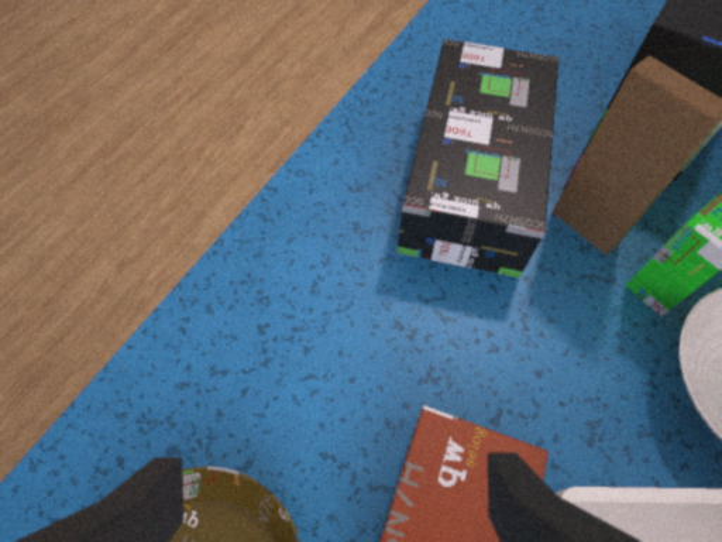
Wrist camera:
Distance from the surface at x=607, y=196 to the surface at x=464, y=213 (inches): 3.6 in
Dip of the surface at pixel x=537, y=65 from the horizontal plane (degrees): 0°
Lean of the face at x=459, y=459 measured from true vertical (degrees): 90°
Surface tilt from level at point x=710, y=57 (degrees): 90°
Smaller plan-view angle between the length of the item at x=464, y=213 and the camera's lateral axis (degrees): 77°
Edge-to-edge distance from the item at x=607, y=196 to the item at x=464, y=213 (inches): 0.7 in
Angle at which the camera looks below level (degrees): 61°
